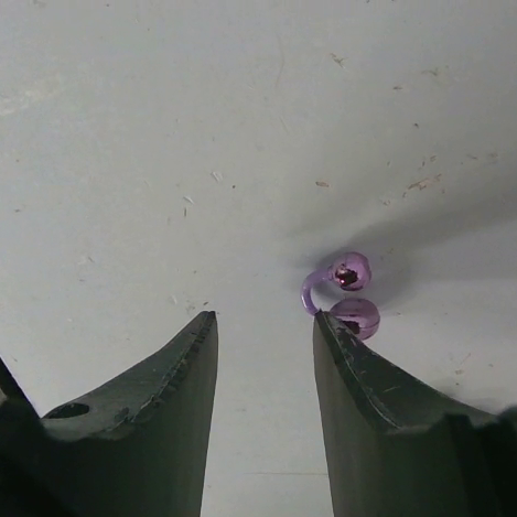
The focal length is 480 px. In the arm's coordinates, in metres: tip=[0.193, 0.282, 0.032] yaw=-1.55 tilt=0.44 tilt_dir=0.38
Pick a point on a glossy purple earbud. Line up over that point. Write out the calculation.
Glossy purple earbud: at (348, 272)
Where the gripper would land: (274, 287)
Offset right in the image ≈ 0.025 m
Offset up in the image ≈ 0.010 m
Image right, in the arm's axes = (cos(yaw), sin(yaw)) = (cos(-1.55), sin(-1.55)) = (0.021, -1.000)
Image up, in the arm's axes = (-sin(yaw), cos(yaw)) = (1.000, 0.021)
Move = offset right × image right + offset up × image up = 0.025 × (0.021, -1.000) + 0.010 × (1.000, 0.021) = (0.011, -0.025) m
New position = tip + move = (0.193, 0.282) + (0.011, -0.025) = (0.204, 0.257) m
Distance to move = √(0.011² + (-0.025)²) = 0.027 m
Lined up to begin with (within 0.02 m)? 0.027 ≥ 0.02, so no
